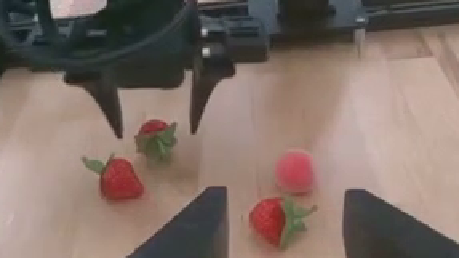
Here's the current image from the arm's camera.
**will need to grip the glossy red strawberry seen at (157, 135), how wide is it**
Roughly 3.2 cm.

